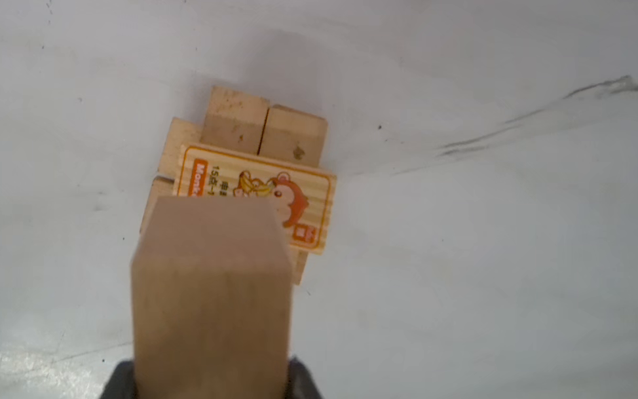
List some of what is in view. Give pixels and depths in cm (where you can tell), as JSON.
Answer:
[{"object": "printed brick", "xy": [257, 188]}, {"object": "plain wood block", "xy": [209, 321], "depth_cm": 8.1}]

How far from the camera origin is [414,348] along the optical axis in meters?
0.25

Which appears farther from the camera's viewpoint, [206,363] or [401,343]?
[401,343]

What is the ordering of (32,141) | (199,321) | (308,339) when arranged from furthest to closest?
(308,339)
(32,141)
(199,321)

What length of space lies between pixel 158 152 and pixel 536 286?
19.7 centimetres

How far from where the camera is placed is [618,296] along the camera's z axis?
0.870 feet

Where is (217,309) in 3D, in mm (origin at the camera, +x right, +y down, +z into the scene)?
(-19, 18, 81)

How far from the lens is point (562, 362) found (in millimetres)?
265

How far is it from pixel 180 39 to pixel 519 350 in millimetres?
222

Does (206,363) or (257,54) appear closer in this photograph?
(206,363)

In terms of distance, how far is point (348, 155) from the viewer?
230 millimetres

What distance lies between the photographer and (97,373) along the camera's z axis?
0.22 m

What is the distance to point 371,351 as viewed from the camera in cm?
24.7

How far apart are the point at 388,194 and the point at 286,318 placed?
15.9cm

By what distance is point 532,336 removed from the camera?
260mm

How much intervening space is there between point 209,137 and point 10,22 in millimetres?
128

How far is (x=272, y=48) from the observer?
0.706ft

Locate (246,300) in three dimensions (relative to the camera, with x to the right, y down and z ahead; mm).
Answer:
(-14, 17, 81)
